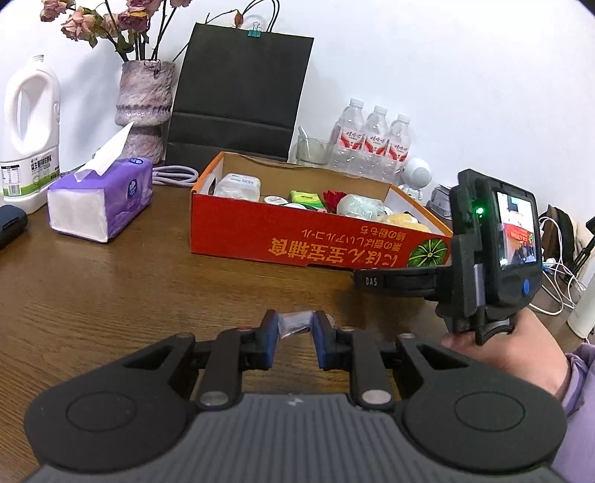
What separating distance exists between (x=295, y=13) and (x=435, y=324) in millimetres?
687

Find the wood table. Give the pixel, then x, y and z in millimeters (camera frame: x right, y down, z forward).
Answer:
(112, 282), at (-175, 32, 220)

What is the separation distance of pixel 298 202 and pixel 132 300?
306 mm

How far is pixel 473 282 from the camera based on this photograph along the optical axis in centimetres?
14.1

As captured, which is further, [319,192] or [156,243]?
[319,192]

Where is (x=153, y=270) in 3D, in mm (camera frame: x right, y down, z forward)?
(-144, 21, 252)

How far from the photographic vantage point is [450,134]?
649mm

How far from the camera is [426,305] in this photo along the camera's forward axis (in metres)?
0.30

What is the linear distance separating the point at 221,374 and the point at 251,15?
0.71 meters

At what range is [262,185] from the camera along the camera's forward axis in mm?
483

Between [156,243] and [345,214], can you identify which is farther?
[345,214]

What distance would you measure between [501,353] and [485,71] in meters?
0.83

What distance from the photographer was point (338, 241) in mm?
302

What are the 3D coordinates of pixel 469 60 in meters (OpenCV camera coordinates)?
(0.488, -0.533, 0.531)

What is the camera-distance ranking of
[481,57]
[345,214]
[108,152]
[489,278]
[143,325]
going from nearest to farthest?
[489,278] → [143,325] → [108,152] → [345,214] → [481,57]

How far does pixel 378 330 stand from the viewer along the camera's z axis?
250 millimetres

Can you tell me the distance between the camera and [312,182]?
0.49m

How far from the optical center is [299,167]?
48.1cm
